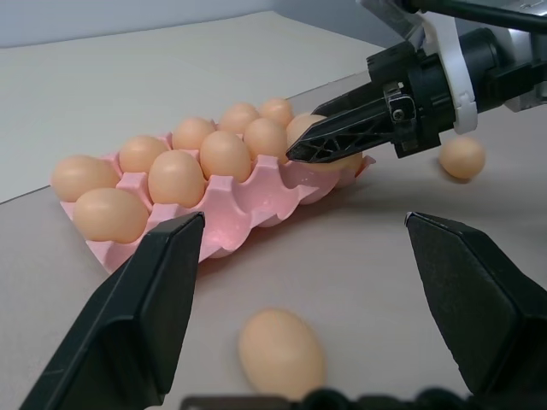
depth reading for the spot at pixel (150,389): 6.7cm
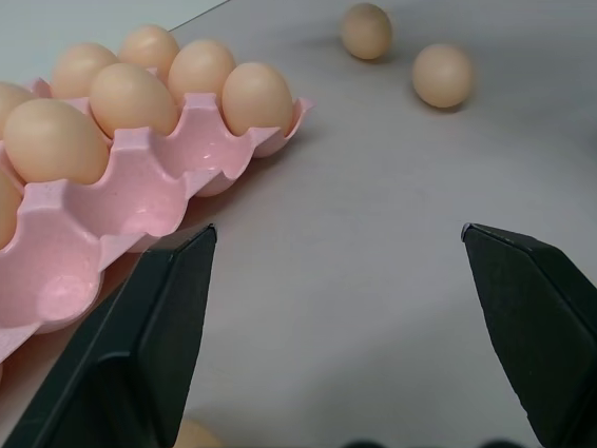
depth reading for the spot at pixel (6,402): 14.7cm
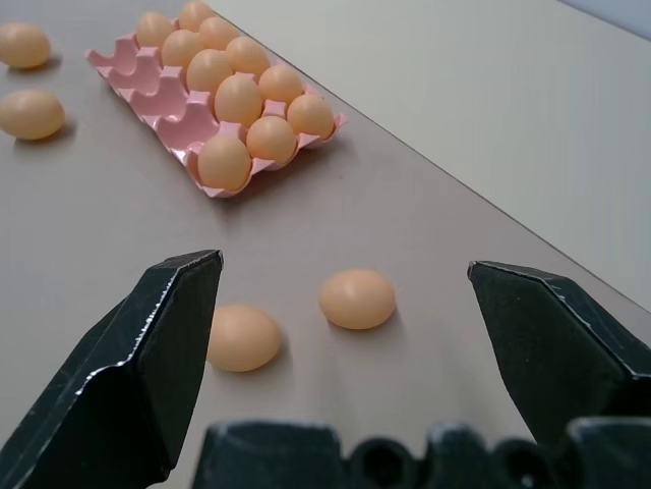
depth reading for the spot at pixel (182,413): 7.1cm
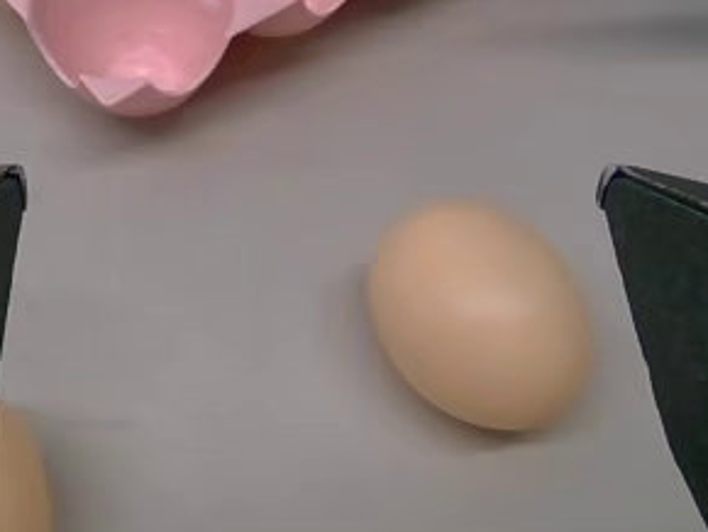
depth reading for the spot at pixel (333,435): 19.3cm
